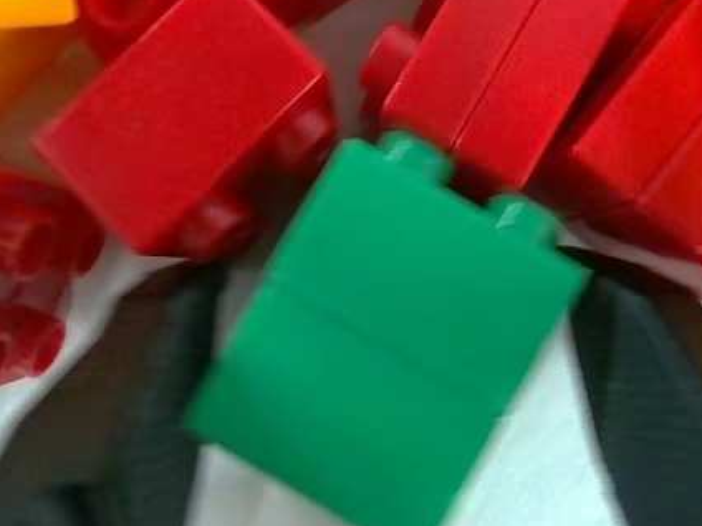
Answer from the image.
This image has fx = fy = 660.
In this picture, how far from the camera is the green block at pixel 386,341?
Approximately 3 inches.

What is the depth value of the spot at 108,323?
Approximately 3 inches.

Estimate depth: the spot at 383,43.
Approximately 3 inches.

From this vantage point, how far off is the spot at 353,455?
Approximately 3 inches.

